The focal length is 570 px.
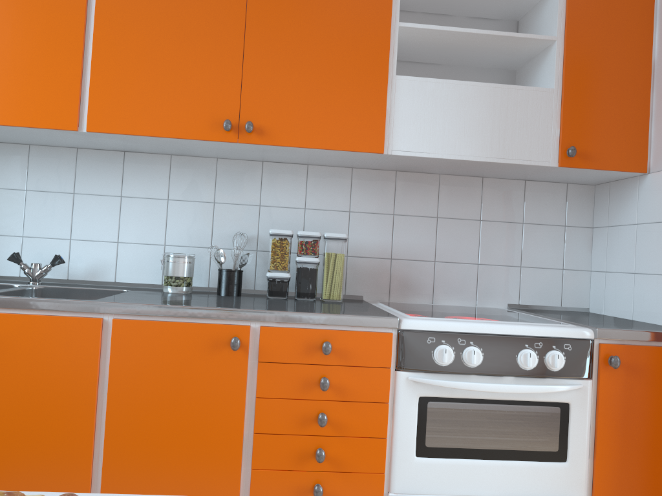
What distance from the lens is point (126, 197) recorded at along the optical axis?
2.33 metres

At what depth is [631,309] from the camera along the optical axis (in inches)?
85.3

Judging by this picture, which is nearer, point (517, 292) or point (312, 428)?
point (312, 428)

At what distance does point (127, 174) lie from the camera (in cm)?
233

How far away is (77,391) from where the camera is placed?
164cm

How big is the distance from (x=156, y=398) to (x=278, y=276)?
0.67 m

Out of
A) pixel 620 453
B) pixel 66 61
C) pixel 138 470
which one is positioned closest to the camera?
pixel 138 470

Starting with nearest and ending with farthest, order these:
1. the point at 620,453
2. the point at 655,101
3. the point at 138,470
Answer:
the point at 138,470
the point at 620,453
the point at 655,101

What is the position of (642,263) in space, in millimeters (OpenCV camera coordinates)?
(1218, 80, 2121)

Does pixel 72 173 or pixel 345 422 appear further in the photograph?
pixel 72 173

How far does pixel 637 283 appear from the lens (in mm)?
2143

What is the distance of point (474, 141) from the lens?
2.08 metres

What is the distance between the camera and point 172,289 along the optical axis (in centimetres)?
212

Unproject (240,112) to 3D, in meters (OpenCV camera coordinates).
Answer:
(-0.26, -0.45, 2.01)

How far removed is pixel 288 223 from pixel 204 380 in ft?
2.88

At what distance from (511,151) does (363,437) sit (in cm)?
114

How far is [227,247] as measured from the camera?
235 centimetres

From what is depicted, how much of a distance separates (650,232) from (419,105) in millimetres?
964

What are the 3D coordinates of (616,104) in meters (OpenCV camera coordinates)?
(1.12, -0.51, 2.11)

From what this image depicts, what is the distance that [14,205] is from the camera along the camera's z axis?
229cm

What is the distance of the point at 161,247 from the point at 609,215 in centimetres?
184

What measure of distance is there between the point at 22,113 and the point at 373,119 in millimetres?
1206

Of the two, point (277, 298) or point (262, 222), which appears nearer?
point (277, 298)
